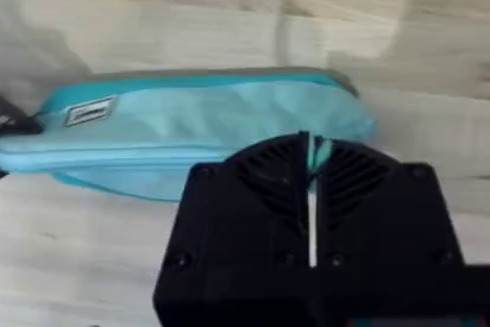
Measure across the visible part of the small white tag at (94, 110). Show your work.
Physical size ≈ 3.2 cm
Edges: (65, 118), (112, 106)
Size in the image = √((112 − 65)² + (118 − 106)²) = 49 px
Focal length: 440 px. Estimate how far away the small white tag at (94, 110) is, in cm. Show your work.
Depth = focal length × physical size ÷ size in the image = 440 × 3.2 ÷ 49 = 28.7 cm
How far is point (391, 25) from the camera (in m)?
0.299
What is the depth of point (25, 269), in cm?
40.0
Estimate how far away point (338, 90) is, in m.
0.295
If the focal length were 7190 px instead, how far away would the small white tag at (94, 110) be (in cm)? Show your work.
Depth = focal length × physical size ÷ size in the image = 7190 × 3.2 ÷ 49 = 469.6 cm
